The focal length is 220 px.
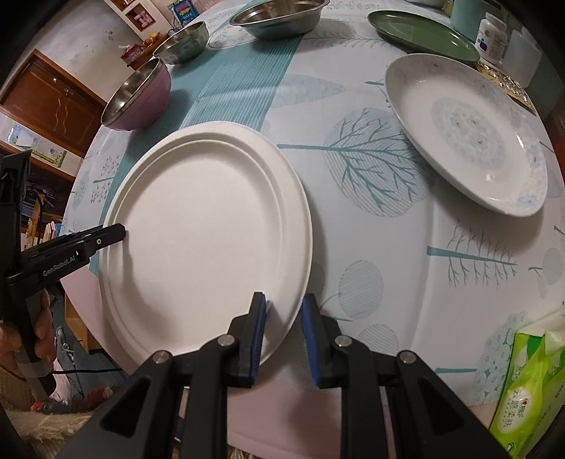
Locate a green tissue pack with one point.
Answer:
[530, 381]

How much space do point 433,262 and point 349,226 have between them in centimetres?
6.5

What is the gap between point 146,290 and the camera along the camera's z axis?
167 millimetres

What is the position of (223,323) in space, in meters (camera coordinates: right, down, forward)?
(-0.043, 0.057, 0.144)

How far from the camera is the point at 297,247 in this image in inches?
5.06

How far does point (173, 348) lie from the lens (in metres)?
0.147

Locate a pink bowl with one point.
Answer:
(138,95)

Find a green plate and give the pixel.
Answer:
(423, 31)

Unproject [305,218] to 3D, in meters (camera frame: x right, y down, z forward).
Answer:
(0.013, -0.015, 0.132)

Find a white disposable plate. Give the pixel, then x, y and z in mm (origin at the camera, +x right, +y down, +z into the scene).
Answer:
(211, 230), at (-56, -11, 160)

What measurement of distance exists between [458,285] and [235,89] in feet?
0.944

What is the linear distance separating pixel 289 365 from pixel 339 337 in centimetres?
7.1

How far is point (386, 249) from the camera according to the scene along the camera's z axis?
0.428 ft

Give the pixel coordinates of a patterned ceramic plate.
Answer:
[465,134]

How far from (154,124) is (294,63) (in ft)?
0.675

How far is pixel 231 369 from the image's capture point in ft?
0.223

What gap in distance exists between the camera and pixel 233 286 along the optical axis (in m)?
0.147

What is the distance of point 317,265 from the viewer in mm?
141

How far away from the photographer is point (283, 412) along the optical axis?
125mm

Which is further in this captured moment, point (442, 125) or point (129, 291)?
point (129, 291)

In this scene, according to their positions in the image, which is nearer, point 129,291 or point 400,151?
point 400,151

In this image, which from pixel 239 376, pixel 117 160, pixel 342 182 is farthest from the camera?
pixel 117 160
